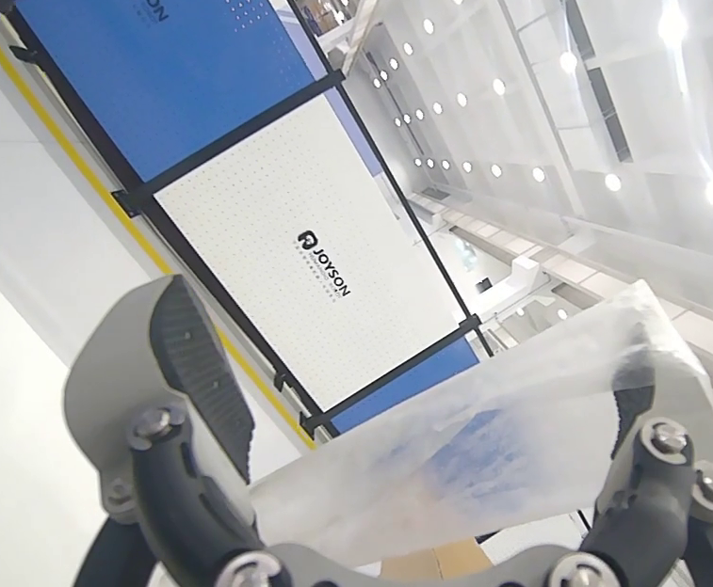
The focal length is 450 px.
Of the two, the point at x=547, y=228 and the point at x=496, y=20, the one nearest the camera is the point at x=496, y=20.
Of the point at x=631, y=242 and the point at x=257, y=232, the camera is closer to the point at x=257, y=232.
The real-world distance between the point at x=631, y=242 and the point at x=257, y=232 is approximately 1018 cm.
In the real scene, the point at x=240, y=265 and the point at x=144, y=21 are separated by 114 cm, point to point.
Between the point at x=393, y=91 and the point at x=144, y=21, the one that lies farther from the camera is the point at x=393, y=91.
